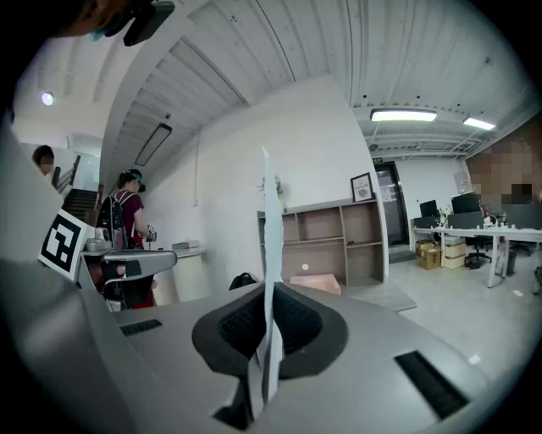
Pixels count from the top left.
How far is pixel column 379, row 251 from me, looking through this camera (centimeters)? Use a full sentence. Pixel column 379, row 251 sits 73 centimeters from the camera.
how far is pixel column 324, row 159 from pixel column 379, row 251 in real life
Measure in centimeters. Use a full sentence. The actual distance between pixel column 379, row 251 and pixel column 324, row 159 is close to 84 centimeters.
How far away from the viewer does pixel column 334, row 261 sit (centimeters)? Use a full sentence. The estimated depth of pixel column 334, row 261 from the camera is 92 centimeters.
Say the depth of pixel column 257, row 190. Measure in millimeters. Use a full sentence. The z-distance from the camera to pixel column 257, row 190 is 1226 millimeters.
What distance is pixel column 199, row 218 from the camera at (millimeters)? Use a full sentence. Pixel column 199, row 218 appears at a camera distance of 1539 millimeters.
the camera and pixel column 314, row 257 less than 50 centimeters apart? No
